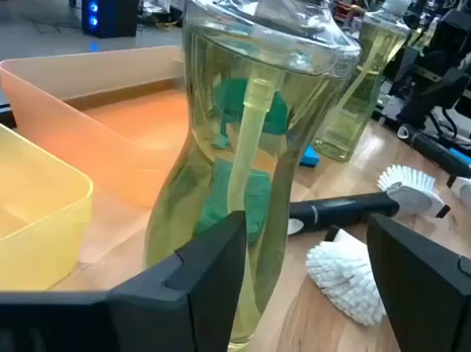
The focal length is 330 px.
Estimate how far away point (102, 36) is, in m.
3.14
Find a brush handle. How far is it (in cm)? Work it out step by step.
Position in the image: (343, 210)
Edge pixels: (342, 197), (346, 226)
Size in pixels = sqrt((346 - 342)^2 + (226 - 197)^2) = 29 px
True size ≈ 3.1 cm
Depth = focal length * true size / size in pixels = 330 * 3.1 / 29 = 35.3 cm
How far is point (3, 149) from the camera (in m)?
0.23
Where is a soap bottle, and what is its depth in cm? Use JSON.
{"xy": [384, 31], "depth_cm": 39.6}
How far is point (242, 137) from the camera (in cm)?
11.3
